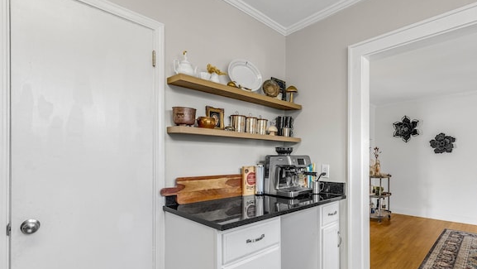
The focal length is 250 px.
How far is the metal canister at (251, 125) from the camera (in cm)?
209.2
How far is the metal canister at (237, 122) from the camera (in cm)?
201.4
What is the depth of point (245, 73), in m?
2.127
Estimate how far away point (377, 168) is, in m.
4.879
